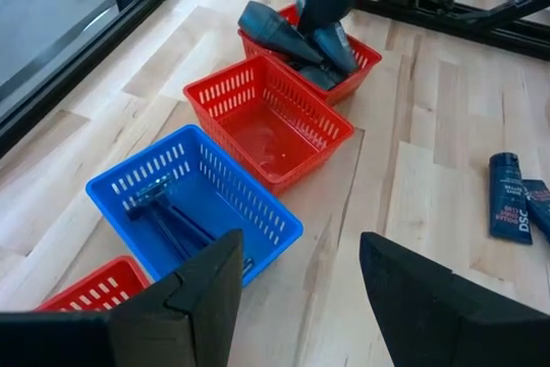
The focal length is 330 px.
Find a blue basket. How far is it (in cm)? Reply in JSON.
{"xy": [200, 194], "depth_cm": 34.7}
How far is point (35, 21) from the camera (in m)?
1.798
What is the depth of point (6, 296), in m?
0.277
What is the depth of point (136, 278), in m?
0.258
